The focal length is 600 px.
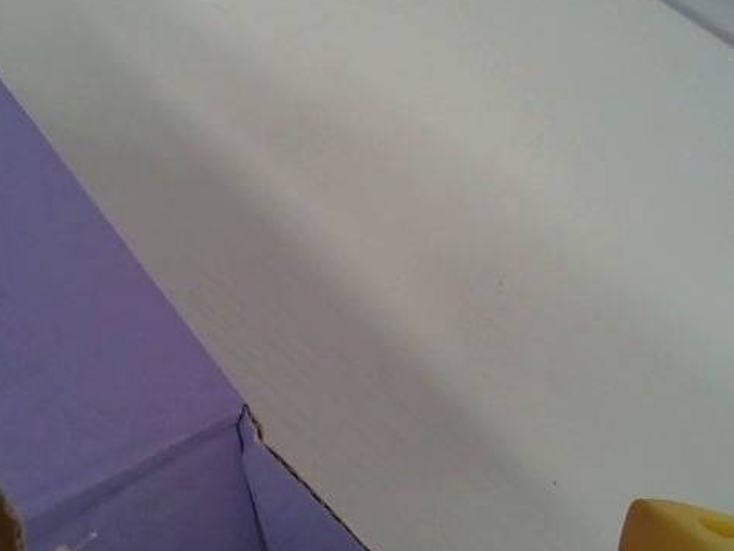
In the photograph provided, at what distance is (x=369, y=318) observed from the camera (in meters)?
0.24

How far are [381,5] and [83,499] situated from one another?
1.017 feet

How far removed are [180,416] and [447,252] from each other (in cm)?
18.7

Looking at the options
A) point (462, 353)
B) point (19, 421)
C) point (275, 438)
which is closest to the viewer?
point (19, 421)

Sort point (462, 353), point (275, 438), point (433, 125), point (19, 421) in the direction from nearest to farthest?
1. point (19, 421)
2. point (275, 438)
3. point (462, 353)
4. point (433, 125)

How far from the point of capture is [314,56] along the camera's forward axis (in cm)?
29.9

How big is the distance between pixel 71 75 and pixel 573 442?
260mm

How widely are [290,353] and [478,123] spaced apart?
0.512 ft

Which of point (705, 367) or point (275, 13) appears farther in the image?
point (275, 13)

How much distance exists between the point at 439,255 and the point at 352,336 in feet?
0.18

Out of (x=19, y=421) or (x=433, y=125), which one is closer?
(x=19, y=421)

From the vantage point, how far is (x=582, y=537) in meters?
0.22

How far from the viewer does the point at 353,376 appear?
224 mm

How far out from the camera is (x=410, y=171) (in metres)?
0.28

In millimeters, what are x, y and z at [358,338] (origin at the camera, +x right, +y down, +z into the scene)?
(-3, 24, 232)

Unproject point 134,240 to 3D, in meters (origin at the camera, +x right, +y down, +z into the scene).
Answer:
(-0.090, -0.014, 0.228)

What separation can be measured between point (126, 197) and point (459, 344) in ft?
0.48

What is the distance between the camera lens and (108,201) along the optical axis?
23.3 centimetres

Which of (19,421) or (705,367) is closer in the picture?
(19,421)

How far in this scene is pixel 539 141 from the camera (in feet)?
1.01

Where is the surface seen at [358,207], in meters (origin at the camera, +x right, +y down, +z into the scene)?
(-0.004, -0.029, 0.261)

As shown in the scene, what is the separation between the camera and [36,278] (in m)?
0.09

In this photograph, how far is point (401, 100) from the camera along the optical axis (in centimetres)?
29.8
